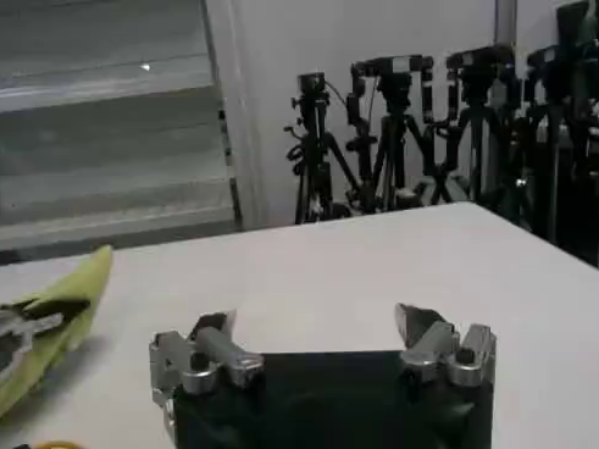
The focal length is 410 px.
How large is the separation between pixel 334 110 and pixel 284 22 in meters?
0.373

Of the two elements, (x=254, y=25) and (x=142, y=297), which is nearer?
(x=142, y=297)

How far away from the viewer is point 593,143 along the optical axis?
47.85 inches

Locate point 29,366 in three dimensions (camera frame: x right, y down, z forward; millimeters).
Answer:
(-221, 116, 331)

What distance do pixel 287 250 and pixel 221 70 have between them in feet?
1.779

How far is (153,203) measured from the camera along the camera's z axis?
1314 mm

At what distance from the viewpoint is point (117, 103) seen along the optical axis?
1405 millimetres

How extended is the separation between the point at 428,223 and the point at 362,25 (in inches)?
46.94

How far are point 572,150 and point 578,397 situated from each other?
1137 mm

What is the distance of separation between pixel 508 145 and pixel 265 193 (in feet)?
2.959

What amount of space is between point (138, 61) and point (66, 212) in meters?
0.570

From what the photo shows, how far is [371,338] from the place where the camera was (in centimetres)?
38.2

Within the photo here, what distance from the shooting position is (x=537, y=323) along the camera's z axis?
0.369 meters

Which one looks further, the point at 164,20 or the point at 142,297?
the point at 164,20

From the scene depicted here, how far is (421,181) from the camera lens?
55.18 inches

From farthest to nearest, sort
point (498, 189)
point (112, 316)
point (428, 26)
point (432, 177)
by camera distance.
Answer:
point (428, 26)
point (432, 177)
point (498, 189)
point (112, 316)

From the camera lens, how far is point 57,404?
34.8 cm

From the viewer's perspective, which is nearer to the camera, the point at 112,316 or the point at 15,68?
the point at 112,316

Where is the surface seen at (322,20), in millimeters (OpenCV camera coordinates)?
(89, -776, 1544)

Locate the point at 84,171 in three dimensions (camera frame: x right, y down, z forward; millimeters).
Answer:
(-767, -189, 1461)

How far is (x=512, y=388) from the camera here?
0.977 ft

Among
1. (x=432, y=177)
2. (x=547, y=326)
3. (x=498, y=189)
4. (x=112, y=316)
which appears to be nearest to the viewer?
(x=547, y=326)

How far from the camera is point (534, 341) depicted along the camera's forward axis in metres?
0.347
